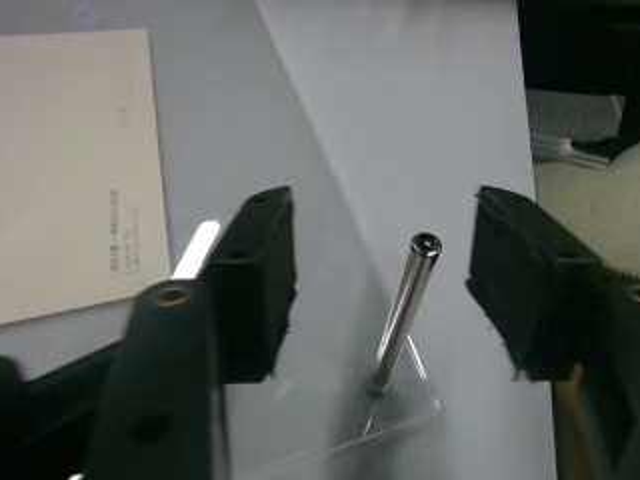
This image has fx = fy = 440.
The z-distance from the camera to the spot at pixel (499, 149) is 8.3 inches.
Of the spot at pixel (315, 87) and the spot at pixel (397, 369), the more distant from the viewpoint is the spot at pixel (315, 87).
The spot at pixel (273, 407) appears at a camera distance of 5.0 inches.
